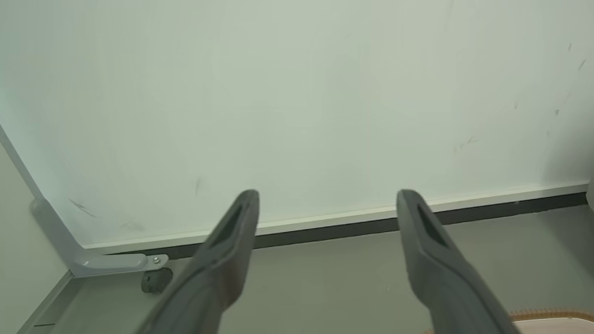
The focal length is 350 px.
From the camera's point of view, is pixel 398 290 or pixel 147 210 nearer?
pixel 398 290

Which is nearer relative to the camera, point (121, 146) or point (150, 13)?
point (150, 13)

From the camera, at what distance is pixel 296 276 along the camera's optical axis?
751 millimetres

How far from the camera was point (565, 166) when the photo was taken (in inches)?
28.51

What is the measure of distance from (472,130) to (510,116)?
79 mm

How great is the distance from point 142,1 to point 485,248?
2.692 feet

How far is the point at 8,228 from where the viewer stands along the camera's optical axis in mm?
664

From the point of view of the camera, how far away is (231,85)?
0.668 meters

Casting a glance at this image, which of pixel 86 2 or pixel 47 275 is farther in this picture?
pixel 47 275

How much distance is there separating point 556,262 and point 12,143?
3.740 ft

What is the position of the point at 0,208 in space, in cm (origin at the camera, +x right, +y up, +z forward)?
(-54.7, -7.6, 65.7)

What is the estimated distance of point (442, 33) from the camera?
0.613 metres

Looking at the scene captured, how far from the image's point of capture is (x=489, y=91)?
2.152 ft

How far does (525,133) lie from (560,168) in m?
0.143

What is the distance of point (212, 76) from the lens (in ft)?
2.172

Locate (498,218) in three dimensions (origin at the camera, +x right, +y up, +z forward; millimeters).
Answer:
(487, -124, 785)

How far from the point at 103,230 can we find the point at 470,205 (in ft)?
2.810

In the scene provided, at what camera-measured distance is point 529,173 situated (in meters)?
0.735

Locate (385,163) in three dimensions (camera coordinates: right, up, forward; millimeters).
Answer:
(193, 7, 734)

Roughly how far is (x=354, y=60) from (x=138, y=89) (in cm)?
40.5

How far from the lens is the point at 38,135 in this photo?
0.722 metres
